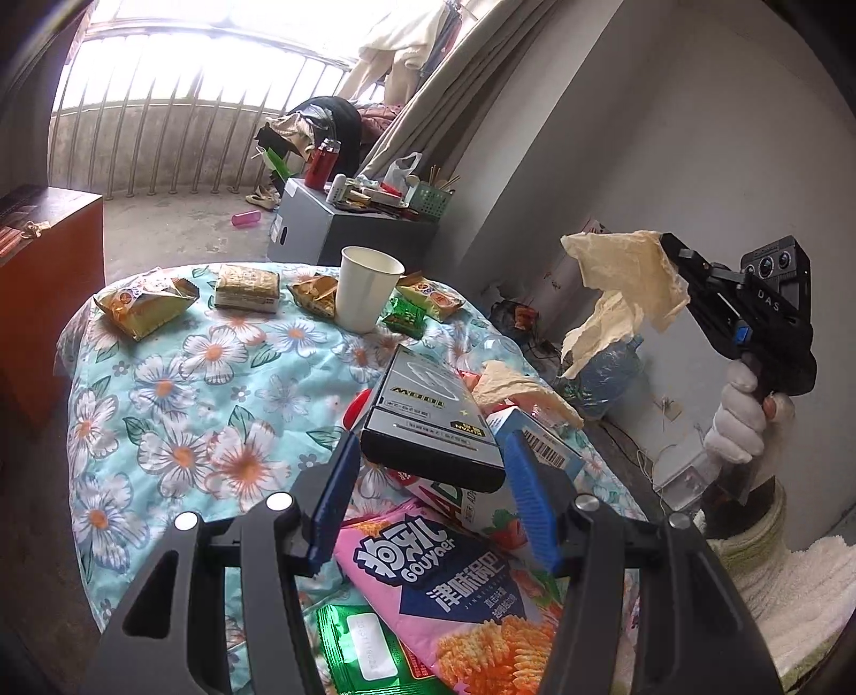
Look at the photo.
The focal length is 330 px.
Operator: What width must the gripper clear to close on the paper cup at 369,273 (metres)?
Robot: roughly 0.059 m
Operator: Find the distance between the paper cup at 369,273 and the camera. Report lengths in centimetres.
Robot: roughly 32.7 cm
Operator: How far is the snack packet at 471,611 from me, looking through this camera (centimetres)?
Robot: roughly 15.3 cm
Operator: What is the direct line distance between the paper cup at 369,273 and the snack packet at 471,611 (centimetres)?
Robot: roughly 30.8 cm
